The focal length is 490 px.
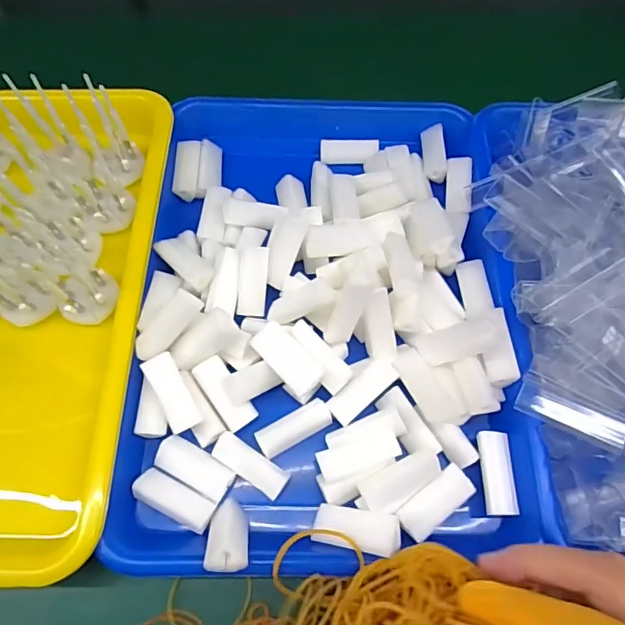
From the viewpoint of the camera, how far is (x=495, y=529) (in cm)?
28.3

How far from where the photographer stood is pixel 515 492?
0.278 meters

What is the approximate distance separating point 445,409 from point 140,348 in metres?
0.183

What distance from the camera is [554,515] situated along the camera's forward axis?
26.2cm

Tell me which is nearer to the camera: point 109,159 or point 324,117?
point 109,159

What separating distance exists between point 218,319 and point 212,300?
34 mm

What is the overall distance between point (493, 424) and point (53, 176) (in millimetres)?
348

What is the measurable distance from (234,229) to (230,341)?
0.312 ft

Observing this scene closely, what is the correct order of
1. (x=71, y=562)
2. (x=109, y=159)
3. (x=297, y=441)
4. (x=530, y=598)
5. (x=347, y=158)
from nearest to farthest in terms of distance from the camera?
(x=530, y=598) → (x=71, y=562) → (x=297, y=441) → (x=109, y=159) → (x=347, y=158)

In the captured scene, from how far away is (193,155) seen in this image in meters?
0.377

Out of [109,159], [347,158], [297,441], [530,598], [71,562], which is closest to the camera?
[530,598]

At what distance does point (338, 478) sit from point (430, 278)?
0.477 feet

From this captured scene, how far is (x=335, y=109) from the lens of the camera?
1.309ft

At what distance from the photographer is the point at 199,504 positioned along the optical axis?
27.6 centimetres

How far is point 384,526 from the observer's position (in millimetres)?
261

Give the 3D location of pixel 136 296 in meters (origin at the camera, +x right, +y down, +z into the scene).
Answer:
(-0.110, -0.010, 0.307)

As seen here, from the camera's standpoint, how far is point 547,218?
0.321 meters

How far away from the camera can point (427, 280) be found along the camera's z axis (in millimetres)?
332

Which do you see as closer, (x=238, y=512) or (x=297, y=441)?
(x=238, y=512)

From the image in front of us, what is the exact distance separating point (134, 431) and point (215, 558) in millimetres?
90

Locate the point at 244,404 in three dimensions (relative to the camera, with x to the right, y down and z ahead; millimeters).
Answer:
(-41, 55, 293)

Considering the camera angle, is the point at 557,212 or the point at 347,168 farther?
the point at 347,168

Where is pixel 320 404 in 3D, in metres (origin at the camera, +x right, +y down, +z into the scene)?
(0.005, 0.057, 0.302)
